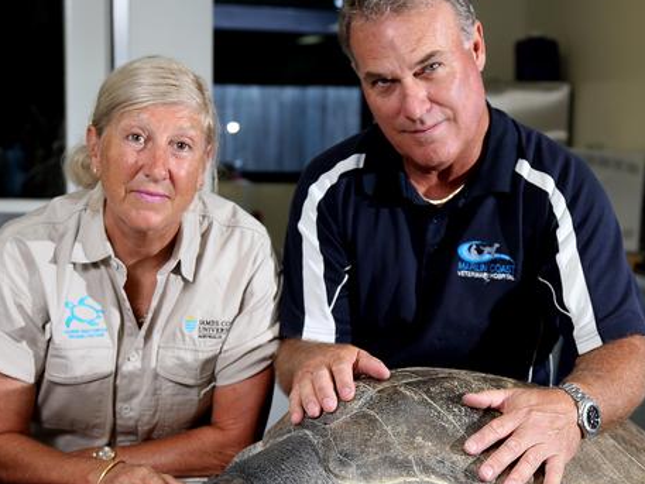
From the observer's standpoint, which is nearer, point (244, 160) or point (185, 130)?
point (185, 130)

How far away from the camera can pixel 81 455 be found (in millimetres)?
1657

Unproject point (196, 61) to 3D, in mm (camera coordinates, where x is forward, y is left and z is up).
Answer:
(3260, 427, 614)

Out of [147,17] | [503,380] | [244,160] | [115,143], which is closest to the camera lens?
[503,380]

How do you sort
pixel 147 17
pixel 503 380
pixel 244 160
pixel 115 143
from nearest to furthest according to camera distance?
1. pixel 503 380
2. pixel 115 143
3. pixel 147 17
4. pixel 244 160

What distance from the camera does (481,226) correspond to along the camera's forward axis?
5.49 ft

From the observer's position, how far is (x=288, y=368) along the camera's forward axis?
5.37ft

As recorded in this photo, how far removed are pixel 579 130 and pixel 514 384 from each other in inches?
172

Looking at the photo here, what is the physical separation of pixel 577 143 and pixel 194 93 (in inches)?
165

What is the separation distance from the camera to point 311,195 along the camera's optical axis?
1.77 metres

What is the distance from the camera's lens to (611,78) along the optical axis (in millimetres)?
5140

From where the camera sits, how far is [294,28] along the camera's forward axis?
5.68m

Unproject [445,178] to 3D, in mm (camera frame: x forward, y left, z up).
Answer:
(1743, -222, 115)

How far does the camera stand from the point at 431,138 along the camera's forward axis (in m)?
1.60

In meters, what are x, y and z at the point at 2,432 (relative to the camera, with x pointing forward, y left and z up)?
(1.68, 0.57, -0.34)

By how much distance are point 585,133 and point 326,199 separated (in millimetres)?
4003

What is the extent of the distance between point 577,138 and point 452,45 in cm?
421

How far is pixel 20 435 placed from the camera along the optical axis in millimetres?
1678

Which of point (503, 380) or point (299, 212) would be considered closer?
point (503, 380)

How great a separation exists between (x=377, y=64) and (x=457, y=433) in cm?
60

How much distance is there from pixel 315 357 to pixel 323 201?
14.8 inches

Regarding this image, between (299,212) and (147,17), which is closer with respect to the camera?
(299,212)

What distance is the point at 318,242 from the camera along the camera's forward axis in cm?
175
